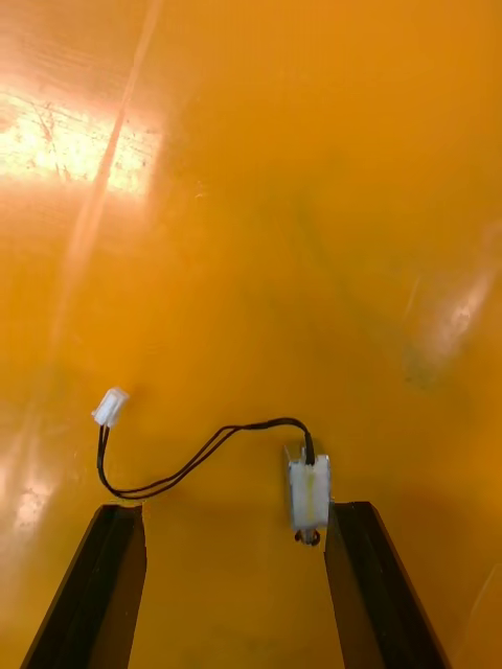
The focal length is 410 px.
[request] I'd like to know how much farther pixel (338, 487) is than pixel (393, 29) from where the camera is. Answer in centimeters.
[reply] 2.2
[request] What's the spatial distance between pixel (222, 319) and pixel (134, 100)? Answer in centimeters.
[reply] 5.7
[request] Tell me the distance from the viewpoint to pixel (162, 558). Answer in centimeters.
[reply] 12.1
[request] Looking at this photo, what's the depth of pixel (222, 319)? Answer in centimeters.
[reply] 10.9
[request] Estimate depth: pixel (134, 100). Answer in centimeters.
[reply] 9.7
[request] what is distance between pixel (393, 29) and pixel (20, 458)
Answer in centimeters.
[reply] 14.7
